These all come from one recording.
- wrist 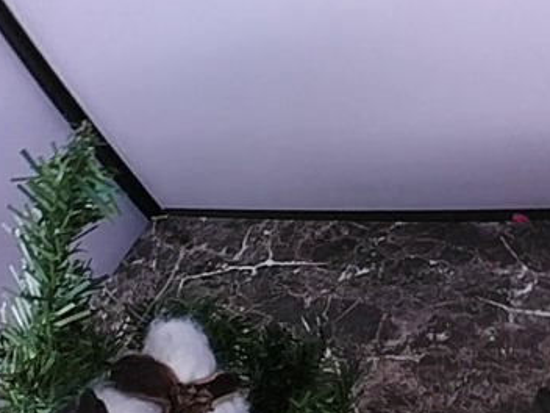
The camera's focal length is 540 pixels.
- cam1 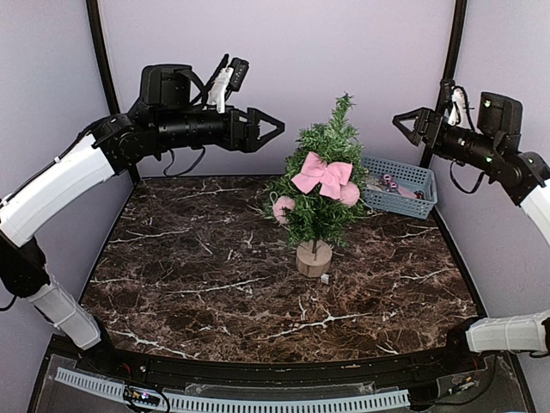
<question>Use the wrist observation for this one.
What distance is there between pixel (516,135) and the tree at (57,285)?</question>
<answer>53.3 centimeters</answer>
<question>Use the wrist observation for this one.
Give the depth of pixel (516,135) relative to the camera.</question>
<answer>56.8 centimeters</answer>
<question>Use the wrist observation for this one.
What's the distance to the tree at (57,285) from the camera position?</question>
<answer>18.9 centimeters</answer>
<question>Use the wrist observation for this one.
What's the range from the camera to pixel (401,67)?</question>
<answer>57.6 centimeters</answer>
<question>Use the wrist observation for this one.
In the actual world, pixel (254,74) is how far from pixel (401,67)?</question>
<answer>20.6 centimeters</answer>
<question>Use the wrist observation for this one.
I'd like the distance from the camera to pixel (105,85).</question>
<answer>86.9 centimeters</answer>
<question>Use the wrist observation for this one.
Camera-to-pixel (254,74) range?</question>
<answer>69.1 centimeters</answer>
